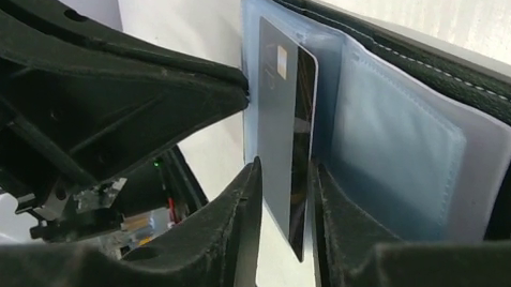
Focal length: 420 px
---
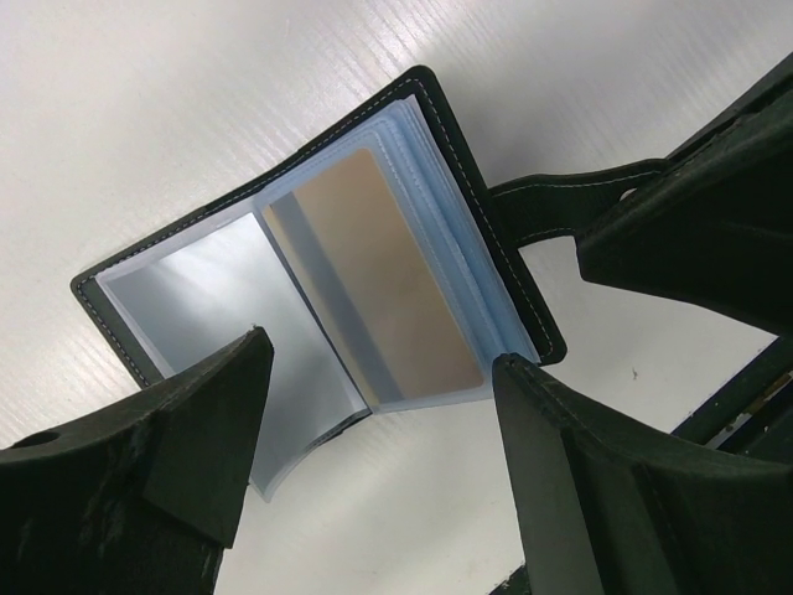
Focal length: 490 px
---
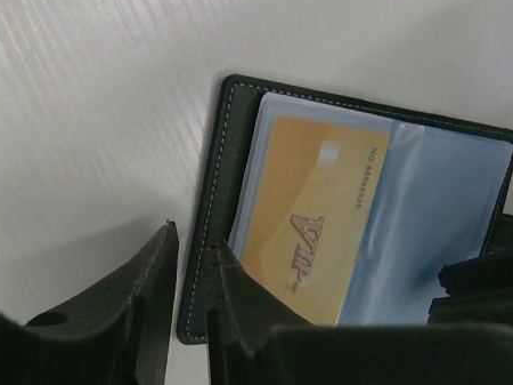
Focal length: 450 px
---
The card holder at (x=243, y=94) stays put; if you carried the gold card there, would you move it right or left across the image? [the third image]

left

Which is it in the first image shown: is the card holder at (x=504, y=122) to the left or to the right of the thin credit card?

right

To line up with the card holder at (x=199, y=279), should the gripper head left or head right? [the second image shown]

left

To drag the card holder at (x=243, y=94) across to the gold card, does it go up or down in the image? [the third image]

down

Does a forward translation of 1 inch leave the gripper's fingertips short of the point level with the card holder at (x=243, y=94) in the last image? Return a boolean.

true

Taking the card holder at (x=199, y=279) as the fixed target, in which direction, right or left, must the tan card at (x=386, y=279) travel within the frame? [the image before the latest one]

left

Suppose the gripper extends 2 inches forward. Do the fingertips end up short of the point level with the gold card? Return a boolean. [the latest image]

false

